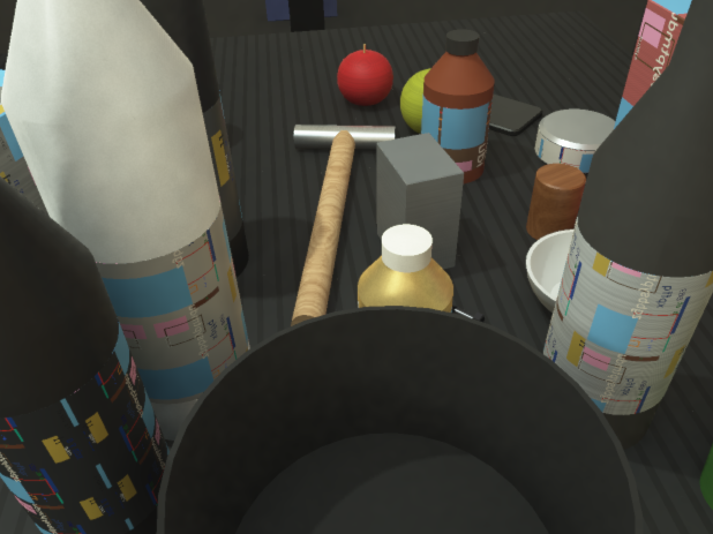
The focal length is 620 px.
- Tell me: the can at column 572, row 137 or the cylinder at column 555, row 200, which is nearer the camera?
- the cylinder
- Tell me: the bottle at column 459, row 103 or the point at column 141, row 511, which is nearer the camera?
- the point at column 141, row 511
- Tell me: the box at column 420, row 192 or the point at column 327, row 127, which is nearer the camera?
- the box at column 420, row 192
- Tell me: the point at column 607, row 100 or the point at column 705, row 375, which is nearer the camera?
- the point at column 705, row 375
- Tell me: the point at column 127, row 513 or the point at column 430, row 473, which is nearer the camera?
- the point at column 127, row 513
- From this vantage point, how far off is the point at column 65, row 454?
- 0.274 metres
